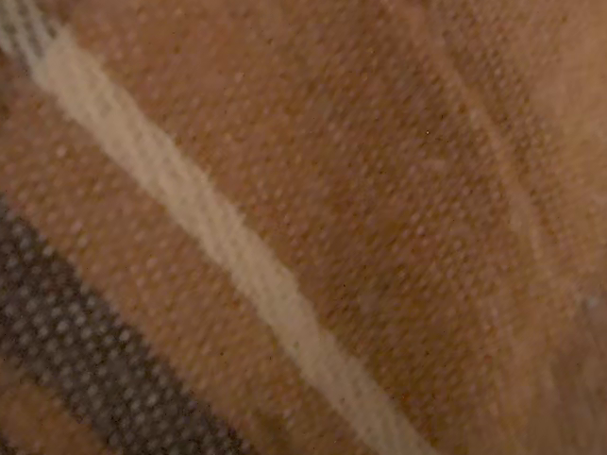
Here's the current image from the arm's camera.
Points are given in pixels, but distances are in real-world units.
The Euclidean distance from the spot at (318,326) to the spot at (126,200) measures 1.3 inches.
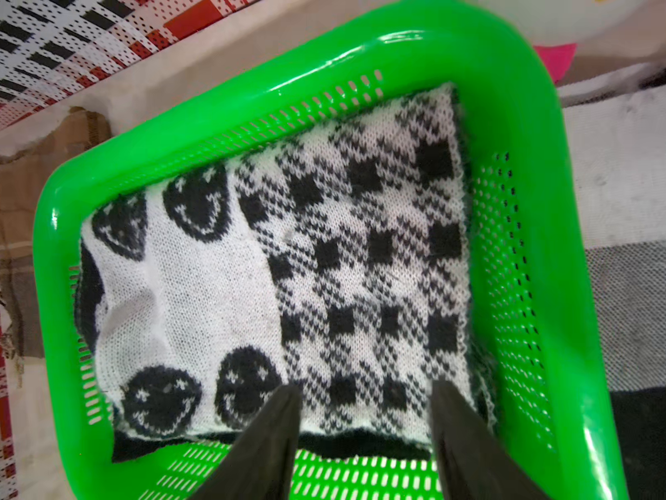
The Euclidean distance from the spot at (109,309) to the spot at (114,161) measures 4.3 inches.
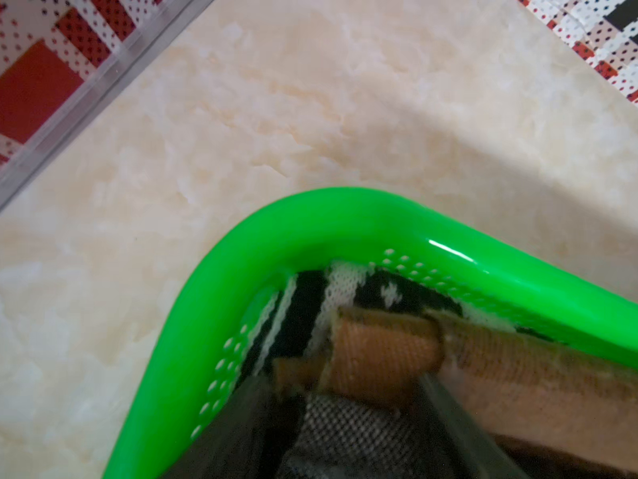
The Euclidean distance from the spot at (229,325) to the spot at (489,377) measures 3.7 inches.
